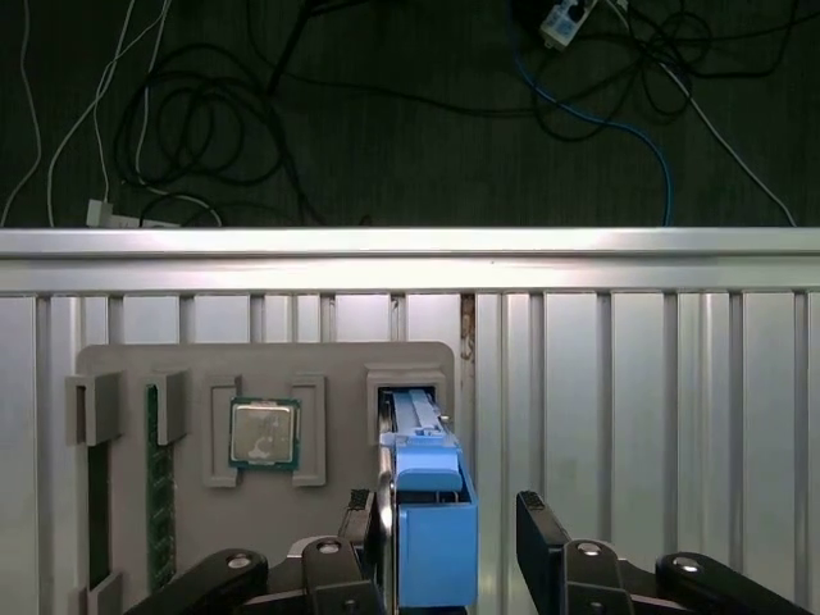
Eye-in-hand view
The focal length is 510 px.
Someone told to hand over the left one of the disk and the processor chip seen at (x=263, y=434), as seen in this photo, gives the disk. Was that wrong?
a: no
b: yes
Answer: b
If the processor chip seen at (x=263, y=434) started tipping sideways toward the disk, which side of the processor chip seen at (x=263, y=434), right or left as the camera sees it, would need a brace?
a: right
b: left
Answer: a
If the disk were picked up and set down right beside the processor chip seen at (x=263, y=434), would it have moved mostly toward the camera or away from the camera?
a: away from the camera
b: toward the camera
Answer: a
